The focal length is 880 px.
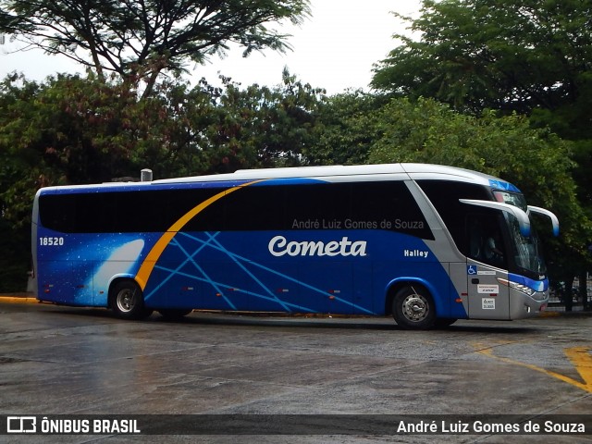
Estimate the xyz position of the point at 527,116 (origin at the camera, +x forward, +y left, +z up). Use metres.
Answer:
(33.84, -8.91, 4.07)

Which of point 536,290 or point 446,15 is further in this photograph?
point 446,15

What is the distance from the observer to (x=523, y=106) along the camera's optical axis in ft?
115

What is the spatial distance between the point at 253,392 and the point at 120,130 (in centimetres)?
2167

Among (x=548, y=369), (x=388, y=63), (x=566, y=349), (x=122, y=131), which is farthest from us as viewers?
(x=388, y=63)

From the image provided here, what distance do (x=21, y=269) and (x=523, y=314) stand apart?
22088 mm

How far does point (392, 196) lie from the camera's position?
18859 mm

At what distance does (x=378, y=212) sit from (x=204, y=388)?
29.7ft

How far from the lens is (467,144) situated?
25.9 meters

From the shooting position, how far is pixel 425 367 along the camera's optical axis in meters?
12.4

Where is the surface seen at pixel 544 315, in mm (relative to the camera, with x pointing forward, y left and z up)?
(26766, -7550, -2854)

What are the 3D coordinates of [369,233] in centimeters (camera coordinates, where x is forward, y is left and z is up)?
(1912, -160, -25)

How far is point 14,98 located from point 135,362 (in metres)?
22.0

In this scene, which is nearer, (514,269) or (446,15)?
(514,269)

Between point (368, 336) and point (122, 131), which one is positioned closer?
point (368, 336)

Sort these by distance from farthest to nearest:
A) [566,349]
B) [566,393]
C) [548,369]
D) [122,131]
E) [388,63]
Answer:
1. [388,63]
2. [122,131]
3. [566,349]
4. [548,369]
5. [566,393]

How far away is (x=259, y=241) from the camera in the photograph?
66.5ft

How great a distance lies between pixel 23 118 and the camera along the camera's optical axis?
30.8 metres

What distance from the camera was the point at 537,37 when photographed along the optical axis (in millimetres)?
31891

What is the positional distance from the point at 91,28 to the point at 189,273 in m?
18.6

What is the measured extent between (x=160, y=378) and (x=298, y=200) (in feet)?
29.3

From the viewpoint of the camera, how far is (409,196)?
18.7 m

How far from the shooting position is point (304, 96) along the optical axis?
41.4m
